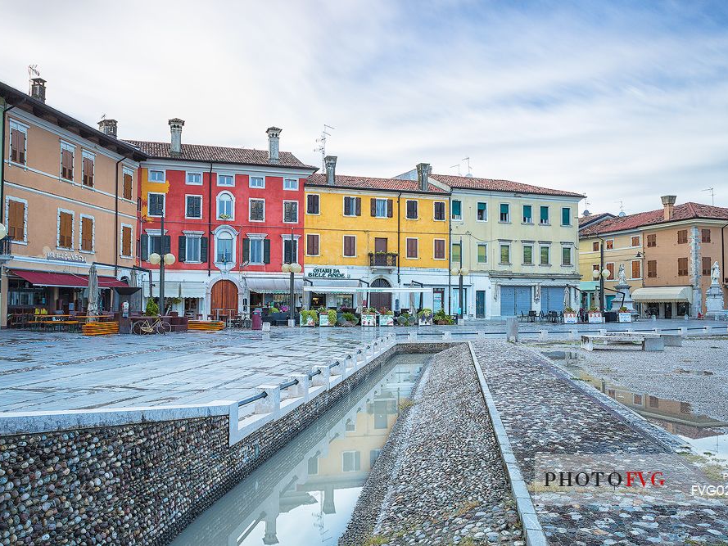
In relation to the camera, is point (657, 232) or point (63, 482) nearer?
point (63, 482)

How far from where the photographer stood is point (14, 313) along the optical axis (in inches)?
1039

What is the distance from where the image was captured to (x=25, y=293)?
27651mm

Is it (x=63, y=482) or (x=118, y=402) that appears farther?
(x=118, y=402)

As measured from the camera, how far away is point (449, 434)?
1078 cm

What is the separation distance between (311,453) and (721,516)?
8376 millimetres

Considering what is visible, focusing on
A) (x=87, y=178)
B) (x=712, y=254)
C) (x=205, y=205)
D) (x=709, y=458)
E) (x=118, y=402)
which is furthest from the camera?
(x=712, y=254)

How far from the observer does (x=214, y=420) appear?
8448 millimetres

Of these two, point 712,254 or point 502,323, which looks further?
point 712,254

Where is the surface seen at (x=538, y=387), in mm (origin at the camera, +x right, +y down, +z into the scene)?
(3884, 2553, 13110)

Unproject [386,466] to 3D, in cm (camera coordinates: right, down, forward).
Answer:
(42, 364, 1107)

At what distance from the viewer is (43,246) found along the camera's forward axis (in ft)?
92.3

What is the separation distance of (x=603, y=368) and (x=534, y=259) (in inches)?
1250

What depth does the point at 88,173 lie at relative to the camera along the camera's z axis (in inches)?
1259

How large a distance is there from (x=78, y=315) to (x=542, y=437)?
82.8 feet

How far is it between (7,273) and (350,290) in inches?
744

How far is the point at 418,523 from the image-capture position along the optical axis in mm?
7172

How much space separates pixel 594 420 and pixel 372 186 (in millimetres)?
35931

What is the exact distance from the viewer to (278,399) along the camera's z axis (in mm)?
10389

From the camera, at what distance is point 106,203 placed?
33658 millimetres

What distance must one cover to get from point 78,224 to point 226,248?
447 inches

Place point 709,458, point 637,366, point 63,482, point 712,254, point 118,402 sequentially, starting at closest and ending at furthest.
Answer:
point 63,482 → point 709,458 → point 118,402 → point 637,366 → point 712,254

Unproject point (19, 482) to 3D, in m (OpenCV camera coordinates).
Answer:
(-3.17, 1.93, 5.39)
